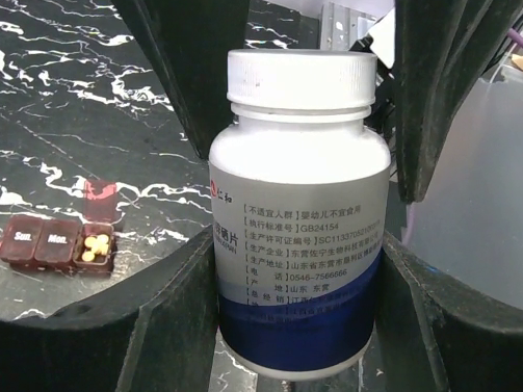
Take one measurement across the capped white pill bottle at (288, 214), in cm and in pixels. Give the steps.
Physical size ≈ 4.7 cm
Opposite edges: (212, 213), (385, 216)
Size in pixels = √((385 − 212)² + (216 − 213)²) = 173 px
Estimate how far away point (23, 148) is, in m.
0.408
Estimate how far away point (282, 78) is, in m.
0.092
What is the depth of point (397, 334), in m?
0.103
